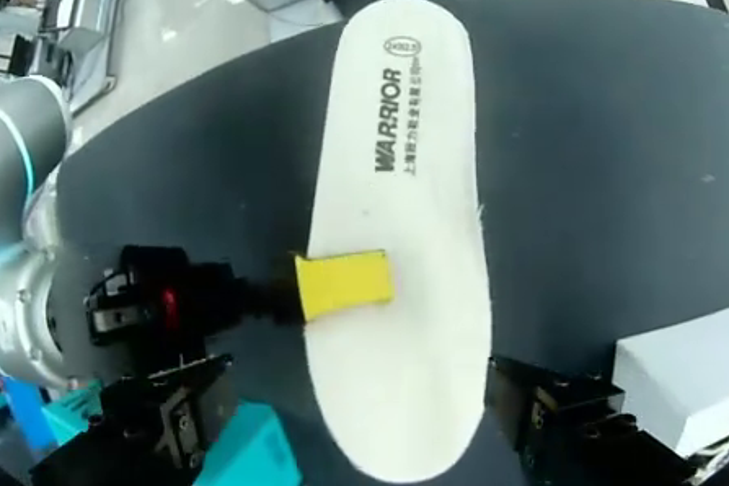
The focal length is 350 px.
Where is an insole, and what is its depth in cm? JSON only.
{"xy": [398, 367], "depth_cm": 14.6}
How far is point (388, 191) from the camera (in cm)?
14.7
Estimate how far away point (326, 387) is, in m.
0.15
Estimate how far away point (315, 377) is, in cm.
15.0
